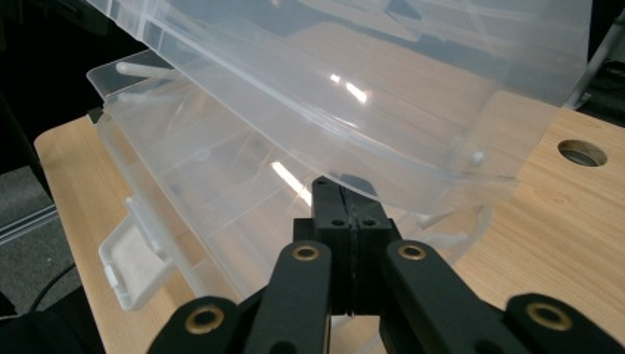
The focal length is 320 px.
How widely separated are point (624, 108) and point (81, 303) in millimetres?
2080

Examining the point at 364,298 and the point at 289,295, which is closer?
the point at 289,295

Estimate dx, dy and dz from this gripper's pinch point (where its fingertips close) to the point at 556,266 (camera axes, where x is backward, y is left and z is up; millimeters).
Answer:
(-173, -210, -74)

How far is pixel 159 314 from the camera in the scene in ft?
0.902

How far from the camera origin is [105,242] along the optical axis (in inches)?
9.60

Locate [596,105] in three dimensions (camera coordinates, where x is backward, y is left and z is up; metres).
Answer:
(-1.499, -1.340, 0.337)

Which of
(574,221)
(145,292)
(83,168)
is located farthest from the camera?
(83,168)

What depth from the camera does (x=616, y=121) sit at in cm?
140.8

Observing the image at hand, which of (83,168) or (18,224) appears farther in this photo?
(18,224)

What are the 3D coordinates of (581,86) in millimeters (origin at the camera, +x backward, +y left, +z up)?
(-1409, -1195, 402)

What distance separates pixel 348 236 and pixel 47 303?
4.054ft

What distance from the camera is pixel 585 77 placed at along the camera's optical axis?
1.374 meters

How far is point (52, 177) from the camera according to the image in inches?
15.87

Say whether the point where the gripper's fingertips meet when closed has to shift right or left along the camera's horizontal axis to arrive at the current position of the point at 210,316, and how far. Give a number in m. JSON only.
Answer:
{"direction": "left", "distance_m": 0.026}

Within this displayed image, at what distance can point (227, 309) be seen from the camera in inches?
2.18

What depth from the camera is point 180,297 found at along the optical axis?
28.5 cm

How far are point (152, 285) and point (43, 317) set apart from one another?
0.233 metres

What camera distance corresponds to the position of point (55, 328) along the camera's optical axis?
32.2 cm

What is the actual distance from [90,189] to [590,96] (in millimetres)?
2011

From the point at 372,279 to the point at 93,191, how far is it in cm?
41.1

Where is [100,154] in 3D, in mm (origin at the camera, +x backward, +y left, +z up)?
(-431, 285, 31)

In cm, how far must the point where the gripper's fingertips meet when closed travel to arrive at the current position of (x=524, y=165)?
35.5

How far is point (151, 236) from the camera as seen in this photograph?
21.0 cm

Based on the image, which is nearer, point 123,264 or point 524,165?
point 123,264

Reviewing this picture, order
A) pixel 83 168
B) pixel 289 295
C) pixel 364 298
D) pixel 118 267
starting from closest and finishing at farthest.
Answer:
pixel 289 295
pixel 364 298
pixel 118 267
pixel 83 168

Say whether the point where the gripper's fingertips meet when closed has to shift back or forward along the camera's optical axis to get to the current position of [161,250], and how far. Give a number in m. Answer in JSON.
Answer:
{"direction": "forward", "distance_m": 0.092}

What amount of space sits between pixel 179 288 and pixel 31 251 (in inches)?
45.70
